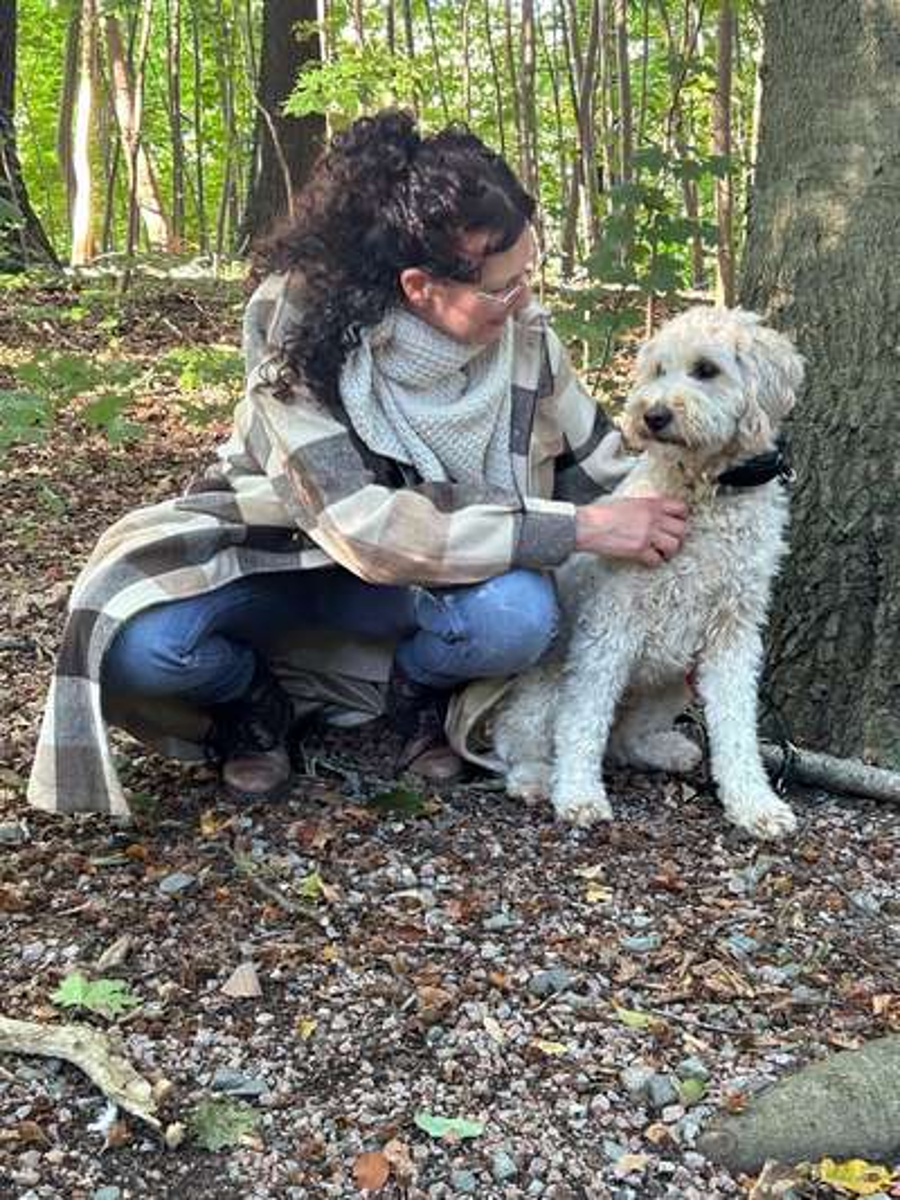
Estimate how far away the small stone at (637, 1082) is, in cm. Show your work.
Edges: (620, 1075), (654, 1075)
Actual span ≈ 6.6 cm
Apparent span = 654 − 620 = 34 px
Focal length ≈ 1350 px
Distance from the camera = focal length × actual span ÷ apparent span = 1350 × 6.6 ÷ 34 = 262.1 cm
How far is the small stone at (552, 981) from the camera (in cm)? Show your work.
Edges: (529, 991), (575, 975)
Actual span ≈ 10.4 cm
Apparent span = √((575 − 529)² + (991 − 975)²) = 49 px
Distance from the camera = focal length × actual span ÷ apparent span = 1350 × 10.4 ÷ 49 = 286.5 cm
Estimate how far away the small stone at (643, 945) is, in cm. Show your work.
Edges: (621, 945), (660, 942)
Actual span ≈ 8.8 cm
Apparent span = √((660 − 621)² + (945 − 942)²) = 39 px
Distance from the camera = focal length × actual span ÷ apparent span = 1350 × 8.8 ÷ 39 = 304.6 cm
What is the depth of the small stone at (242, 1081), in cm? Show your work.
Edges: (212, 1079), (267, 1089)
Actual span ≈ 10.7 cm
Apparent span = √((267 − 212)² + (1089 − 1079)²) = 56 px
Distance from the camera = focal length × actual span ÷ apparent span = 1350 × 10.7 ÷ 56 = 257.9 cm
